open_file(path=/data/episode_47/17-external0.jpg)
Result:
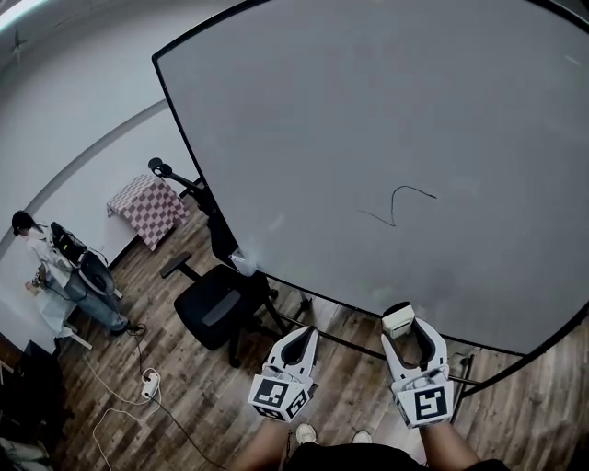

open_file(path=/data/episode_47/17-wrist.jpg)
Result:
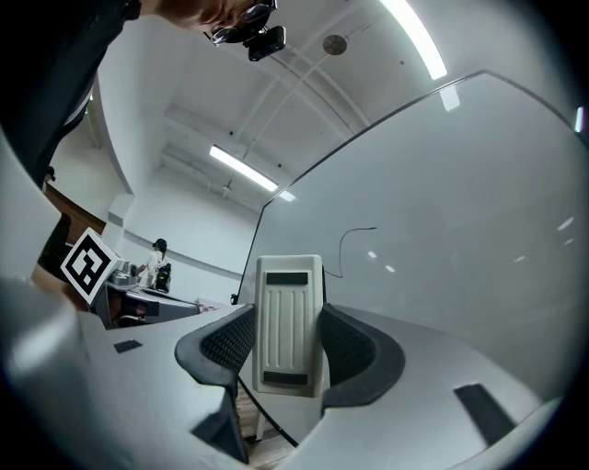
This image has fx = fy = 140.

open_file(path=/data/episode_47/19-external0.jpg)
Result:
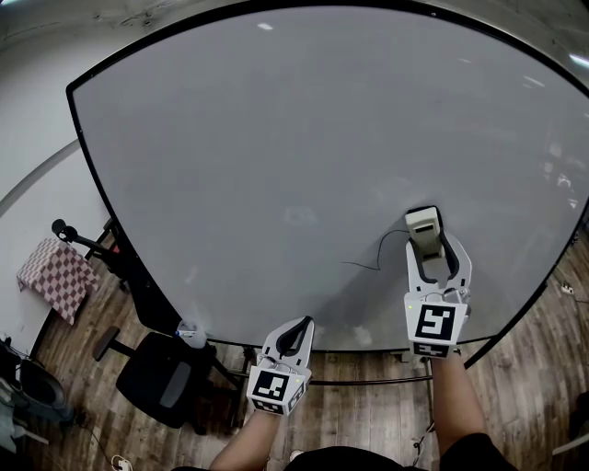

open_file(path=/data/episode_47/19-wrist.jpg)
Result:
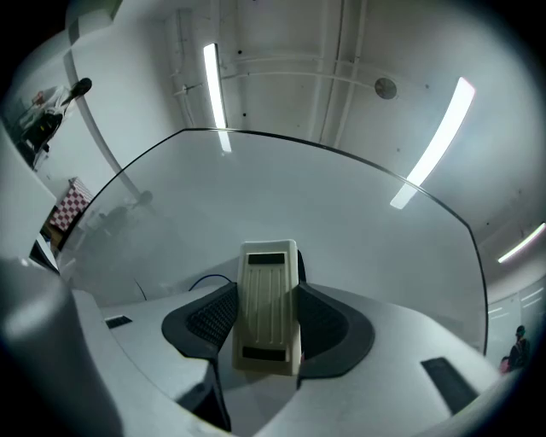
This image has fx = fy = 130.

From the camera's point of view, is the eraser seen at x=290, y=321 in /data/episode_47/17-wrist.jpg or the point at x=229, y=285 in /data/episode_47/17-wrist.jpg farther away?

The point at x=229, y=285 in /data/episode_47/17-wrist.jpg

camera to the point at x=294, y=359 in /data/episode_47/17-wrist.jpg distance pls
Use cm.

Approximately 9 centimeters

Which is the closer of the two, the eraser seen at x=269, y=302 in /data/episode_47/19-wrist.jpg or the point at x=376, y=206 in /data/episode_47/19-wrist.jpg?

The eraser seen at x=269, y=302 in /data/episode_47/19-wrist.jpg

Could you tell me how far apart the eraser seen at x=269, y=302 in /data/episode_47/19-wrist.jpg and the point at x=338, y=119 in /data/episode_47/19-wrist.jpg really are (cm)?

Approximately 212 centimeters

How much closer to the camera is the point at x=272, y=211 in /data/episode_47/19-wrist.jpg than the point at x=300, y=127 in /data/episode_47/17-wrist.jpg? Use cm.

170 centimeters

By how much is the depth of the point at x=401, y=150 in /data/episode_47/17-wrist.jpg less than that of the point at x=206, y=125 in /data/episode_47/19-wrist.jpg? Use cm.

190 centimeters

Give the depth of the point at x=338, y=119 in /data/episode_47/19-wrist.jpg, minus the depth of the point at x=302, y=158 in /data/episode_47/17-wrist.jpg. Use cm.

-98 centimeters

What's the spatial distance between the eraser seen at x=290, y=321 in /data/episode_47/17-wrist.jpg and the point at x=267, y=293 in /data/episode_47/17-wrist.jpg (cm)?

Approximately 3 centimeters

